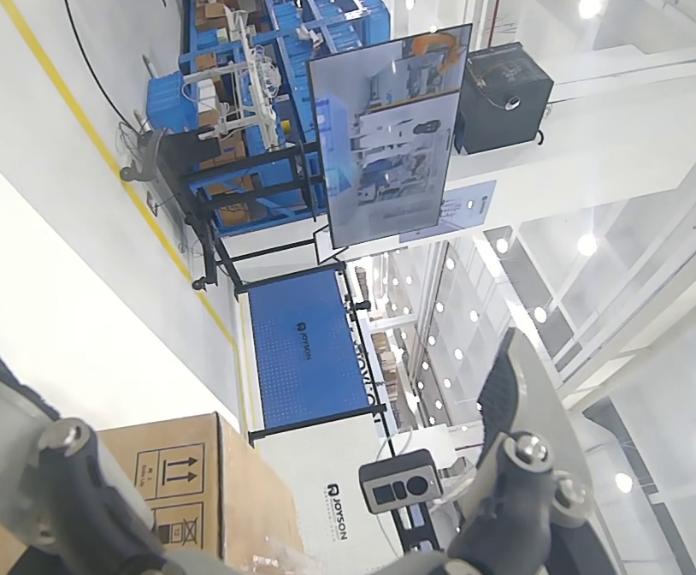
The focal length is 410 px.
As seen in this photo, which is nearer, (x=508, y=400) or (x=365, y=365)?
(x=508, y=400)

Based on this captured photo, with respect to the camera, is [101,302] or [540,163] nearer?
[101,302]

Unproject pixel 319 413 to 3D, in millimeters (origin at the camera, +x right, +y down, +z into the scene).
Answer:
(-234, 1038, 3311)

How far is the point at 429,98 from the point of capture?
7.608ft

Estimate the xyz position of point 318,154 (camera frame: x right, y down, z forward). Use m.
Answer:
(-0.177, -0.784, 2.470)

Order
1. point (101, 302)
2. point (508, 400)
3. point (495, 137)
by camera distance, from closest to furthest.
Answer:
point (508, 400) < point (101, 302) < point (495, 137)

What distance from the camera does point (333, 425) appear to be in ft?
10.668

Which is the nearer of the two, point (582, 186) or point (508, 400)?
point (508, 400)

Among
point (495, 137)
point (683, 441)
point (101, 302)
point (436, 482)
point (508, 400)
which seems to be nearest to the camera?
point (508, 400)

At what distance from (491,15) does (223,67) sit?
3.166m

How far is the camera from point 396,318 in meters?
5.688

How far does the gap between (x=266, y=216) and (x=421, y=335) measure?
3308 millimetres

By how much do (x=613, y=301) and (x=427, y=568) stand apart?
544.7 centimetres

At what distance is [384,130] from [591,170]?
2.226 meters

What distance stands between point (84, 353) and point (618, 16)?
522.9 cm

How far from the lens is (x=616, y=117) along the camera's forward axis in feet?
11.483

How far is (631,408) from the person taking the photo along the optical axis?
4.906 m

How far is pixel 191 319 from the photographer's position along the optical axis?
2.606 meters

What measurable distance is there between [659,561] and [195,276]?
562.6 centimetres

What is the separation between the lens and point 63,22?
5.843 ft

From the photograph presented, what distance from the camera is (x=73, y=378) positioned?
361 mm

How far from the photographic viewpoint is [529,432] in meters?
0.086

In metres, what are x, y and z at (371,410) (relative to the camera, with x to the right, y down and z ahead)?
(0.192, 0.998, 3.308)
